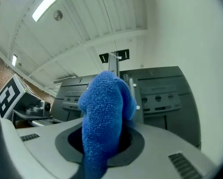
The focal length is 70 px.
Between the cloth seen at [104, 115] and pixel [96, 57], the one more in the foreground is the cloth seen at [104, 115].
Between pixel [69, 24] and pixel [136, 56], the object deeper in the scene is pixel [136, 56].
Of pixel [110, 57] and pixel [78, 31], the camera is closer to pixel [110, 57].
The camera depth at pixel [89, 59] is 171.1 centimeters.
